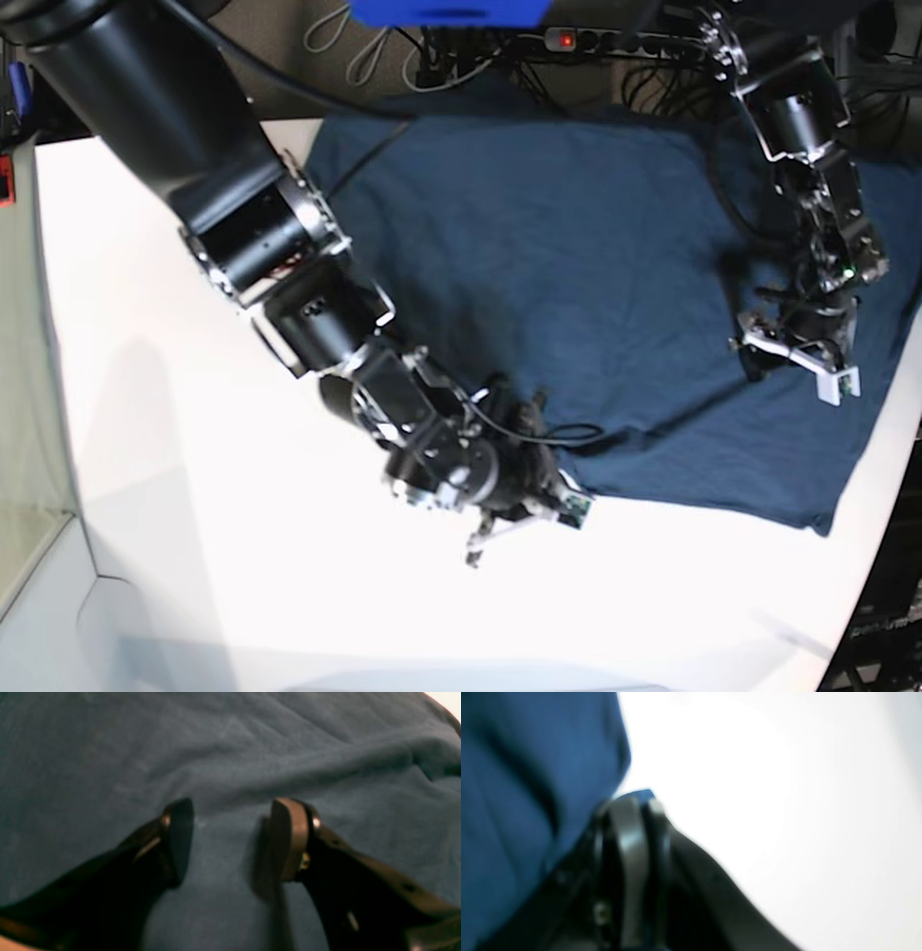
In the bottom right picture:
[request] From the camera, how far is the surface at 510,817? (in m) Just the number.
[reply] 0.157
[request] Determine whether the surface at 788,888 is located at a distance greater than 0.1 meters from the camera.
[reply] Yes.
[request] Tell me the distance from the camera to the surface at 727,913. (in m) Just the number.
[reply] 0.070
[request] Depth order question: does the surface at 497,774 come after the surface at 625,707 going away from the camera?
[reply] No.
